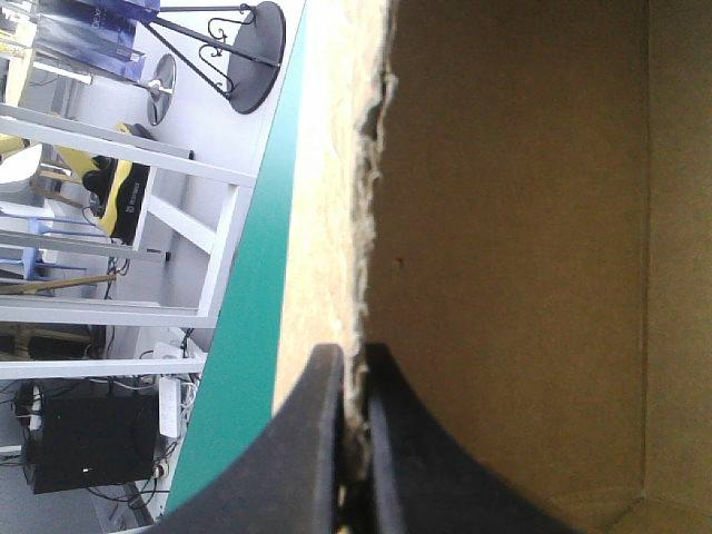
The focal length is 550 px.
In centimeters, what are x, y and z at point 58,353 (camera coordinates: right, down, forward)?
(-165.5, 64.0, 313.2)

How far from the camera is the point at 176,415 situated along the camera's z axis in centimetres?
225.4

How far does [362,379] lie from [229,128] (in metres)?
2.461

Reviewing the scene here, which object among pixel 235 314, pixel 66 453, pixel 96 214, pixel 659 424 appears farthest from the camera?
pixel 96 214

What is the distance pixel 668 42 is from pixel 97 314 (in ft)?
6.355

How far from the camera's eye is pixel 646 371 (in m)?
0.235

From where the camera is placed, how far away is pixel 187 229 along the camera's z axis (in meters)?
2.288

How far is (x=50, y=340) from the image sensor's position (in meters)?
3.080

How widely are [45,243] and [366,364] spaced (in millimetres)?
3003

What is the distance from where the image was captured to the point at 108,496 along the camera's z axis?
8.816 ft

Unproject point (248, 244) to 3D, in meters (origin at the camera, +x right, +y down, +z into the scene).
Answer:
(-0.108, 0.004, 0.575)

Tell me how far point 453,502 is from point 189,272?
2.737m

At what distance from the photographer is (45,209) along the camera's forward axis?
3.313 metres

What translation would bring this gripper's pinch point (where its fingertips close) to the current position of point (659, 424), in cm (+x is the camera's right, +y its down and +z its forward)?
(12.3, 4.4, 10.6)

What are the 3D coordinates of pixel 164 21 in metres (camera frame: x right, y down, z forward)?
(-0.702, -0.817, 2.074)

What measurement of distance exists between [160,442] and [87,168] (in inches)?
59.57

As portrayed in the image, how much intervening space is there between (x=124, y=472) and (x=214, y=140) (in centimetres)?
145.7

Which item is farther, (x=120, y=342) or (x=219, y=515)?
(x=120, y=342)

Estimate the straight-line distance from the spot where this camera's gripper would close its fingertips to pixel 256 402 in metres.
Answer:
0.430

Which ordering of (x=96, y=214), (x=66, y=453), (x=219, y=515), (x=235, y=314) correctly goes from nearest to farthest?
1. (x=219, y=515)
2. (x=235, y=314)
3. (x=66, y=453)
4. (x=96, y=214)

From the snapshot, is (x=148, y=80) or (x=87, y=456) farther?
(x=148, y=80)

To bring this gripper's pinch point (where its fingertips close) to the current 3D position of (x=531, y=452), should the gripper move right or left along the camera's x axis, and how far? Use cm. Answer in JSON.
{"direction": "right", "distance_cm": 5.9}

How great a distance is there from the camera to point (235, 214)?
2049mm

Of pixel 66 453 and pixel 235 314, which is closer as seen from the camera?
pixel 235 314

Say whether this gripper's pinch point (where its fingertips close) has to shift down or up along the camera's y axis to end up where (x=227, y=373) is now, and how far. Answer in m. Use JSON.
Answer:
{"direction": "down", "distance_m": 0.107}

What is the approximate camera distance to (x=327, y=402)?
0.091 meters

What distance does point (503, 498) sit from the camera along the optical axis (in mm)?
65
